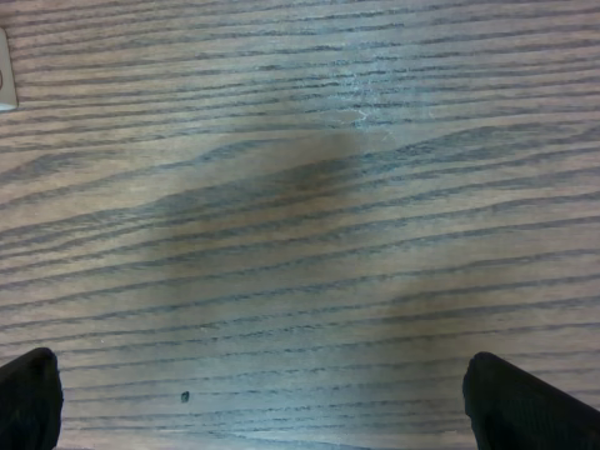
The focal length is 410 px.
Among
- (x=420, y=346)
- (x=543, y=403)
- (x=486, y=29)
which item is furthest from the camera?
(x=420, y=346)

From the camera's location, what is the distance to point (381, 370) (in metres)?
0.161

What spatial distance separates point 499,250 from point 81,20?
0.567 feet

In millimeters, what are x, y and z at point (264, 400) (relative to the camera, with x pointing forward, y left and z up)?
(165, 15, -72)

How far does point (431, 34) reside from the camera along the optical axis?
14.0 cm

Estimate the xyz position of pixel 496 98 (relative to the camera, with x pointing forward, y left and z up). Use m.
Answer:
(0.143, -0.067, 0.043)

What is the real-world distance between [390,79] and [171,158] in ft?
0.273

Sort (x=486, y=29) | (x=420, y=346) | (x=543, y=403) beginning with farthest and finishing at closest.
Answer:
1. (x=420, y=346)
2. (x=486, y=29)
3. (x=543, y=403)

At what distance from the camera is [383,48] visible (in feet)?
0.461

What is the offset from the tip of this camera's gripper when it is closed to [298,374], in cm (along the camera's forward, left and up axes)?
(6.8, -0.6, -2.5)

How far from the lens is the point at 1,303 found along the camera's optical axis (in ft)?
0.524

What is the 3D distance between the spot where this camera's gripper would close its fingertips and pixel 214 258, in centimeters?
6.9

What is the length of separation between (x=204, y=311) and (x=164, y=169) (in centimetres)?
5.8

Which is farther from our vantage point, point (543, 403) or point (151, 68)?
point (151, 68)

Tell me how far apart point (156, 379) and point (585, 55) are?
197 mm

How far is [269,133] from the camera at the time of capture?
5.75 inches

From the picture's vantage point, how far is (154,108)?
5.71 inches

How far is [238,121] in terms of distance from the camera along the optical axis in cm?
14.6

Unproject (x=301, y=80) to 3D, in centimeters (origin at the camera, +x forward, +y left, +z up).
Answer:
(14.3, 0.0, 5.1)

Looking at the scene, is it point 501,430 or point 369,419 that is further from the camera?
point 369,419

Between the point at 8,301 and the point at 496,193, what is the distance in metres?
0.196

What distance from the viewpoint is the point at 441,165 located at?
0.147 metres

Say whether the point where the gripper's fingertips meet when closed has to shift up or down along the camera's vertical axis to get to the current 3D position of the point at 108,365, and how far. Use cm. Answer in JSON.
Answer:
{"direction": "down", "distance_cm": 2.4}

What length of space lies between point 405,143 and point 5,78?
0.480 ft

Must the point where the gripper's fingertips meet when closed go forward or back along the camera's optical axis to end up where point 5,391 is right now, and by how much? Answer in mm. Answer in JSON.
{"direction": "back", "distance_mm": 24}

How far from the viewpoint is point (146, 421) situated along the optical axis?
0.168 metres
